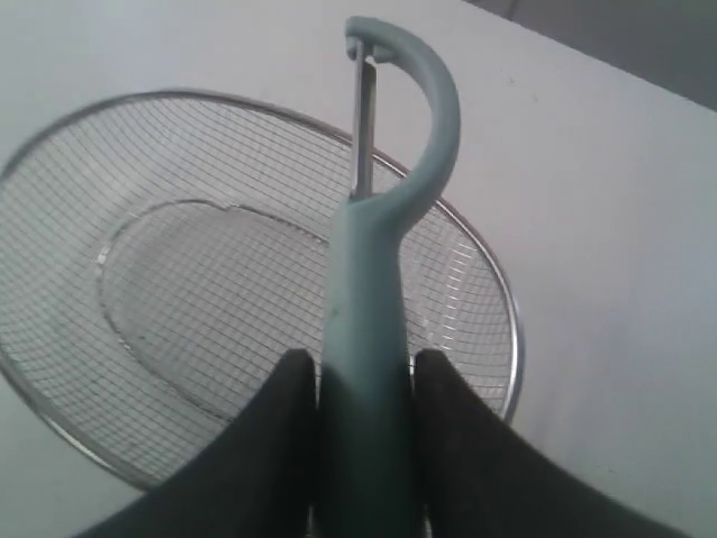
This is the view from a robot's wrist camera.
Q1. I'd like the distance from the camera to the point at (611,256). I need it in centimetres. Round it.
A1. roughly 40 centimetres

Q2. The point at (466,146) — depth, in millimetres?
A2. roughly 426 millimetres

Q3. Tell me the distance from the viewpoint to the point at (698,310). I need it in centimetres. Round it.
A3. roughly 39 centimetres

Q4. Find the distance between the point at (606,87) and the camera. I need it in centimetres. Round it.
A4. roughly 47 centimetres

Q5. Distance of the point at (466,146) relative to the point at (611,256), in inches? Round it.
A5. roughly 5 inches

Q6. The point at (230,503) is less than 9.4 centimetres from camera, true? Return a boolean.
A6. true

